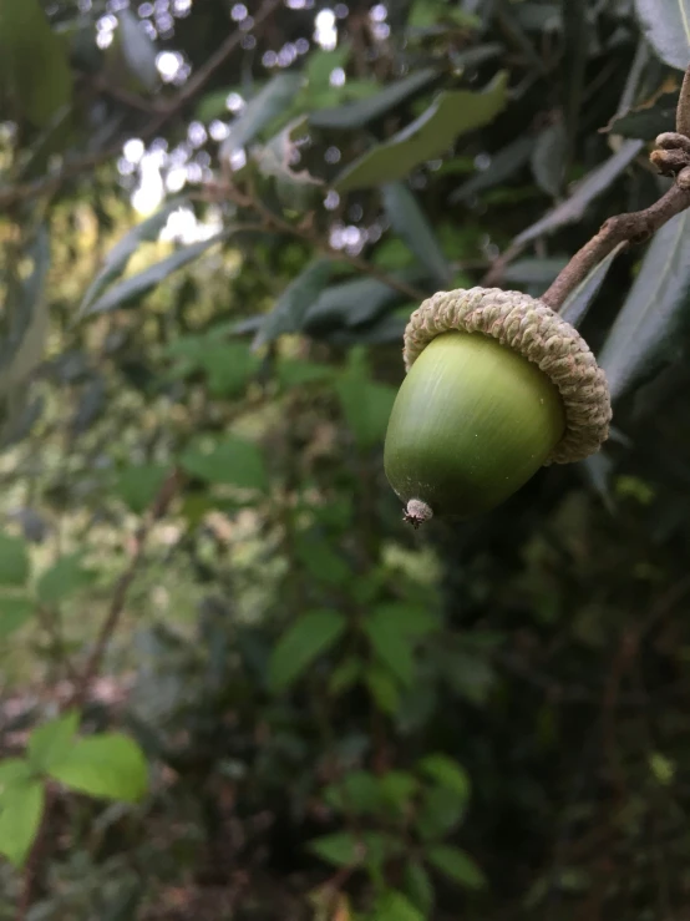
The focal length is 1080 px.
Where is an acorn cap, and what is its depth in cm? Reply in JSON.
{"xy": [533, 345], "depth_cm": 9.0}
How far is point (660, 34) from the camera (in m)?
0.094
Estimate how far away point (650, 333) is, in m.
0.098
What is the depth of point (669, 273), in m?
0.099
